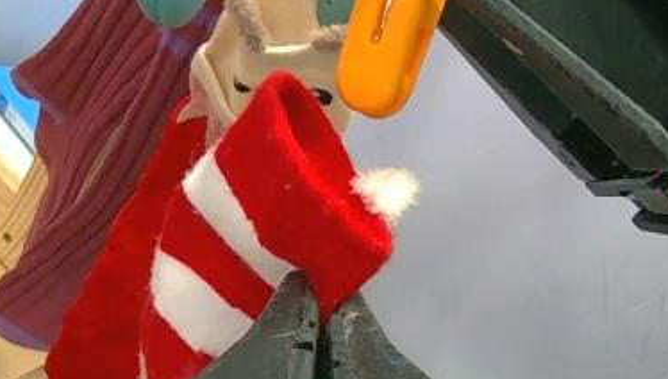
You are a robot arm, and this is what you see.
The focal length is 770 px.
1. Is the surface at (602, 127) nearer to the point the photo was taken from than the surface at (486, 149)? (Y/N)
Y.
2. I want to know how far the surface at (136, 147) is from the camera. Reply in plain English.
Maybe 37.9cm.
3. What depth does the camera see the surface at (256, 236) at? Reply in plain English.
It's about 14.7cm away.
